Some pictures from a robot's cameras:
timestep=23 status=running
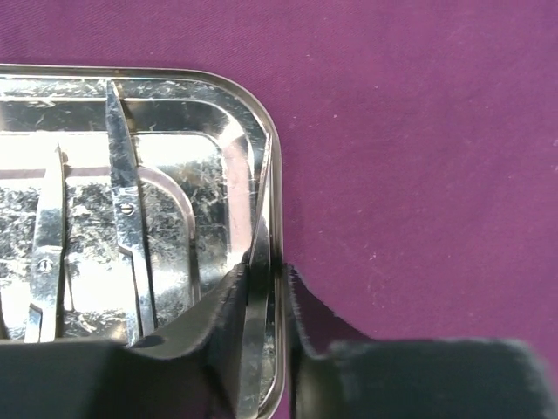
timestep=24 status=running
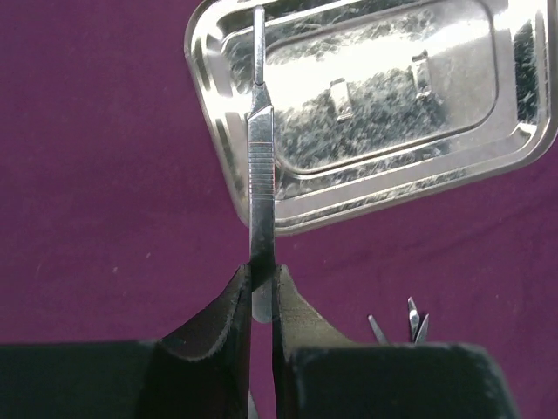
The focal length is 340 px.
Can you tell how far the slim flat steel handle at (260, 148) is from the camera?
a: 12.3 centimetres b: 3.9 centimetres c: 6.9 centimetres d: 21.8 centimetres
a
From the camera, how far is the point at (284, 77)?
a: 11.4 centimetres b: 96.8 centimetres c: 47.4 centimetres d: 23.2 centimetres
d
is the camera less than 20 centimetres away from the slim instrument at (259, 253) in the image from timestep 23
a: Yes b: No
a
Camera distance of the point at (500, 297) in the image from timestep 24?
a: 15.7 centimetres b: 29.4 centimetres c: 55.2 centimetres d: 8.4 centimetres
b
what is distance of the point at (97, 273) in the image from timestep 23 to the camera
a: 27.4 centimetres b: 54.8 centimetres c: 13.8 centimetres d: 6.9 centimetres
c
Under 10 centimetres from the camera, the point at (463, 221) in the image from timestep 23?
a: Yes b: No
b
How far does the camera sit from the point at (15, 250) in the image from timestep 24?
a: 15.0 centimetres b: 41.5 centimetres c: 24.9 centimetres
c
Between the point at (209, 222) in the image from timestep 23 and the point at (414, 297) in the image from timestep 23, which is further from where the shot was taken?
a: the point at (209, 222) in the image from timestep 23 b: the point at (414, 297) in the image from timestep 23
b
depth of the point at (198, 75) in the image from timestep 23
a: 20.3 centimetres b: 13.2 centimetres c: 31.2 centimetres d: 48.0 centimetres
b
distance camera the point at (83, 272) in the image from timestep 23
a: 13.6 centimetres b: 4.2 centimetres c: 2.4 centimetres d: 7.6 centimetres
a
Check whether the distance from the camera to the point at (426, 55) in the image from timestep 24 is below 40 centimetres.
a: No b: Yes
b
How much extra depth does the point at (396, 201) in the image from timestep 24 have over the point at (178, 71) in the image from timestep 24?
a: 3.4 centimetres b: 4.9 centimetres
a
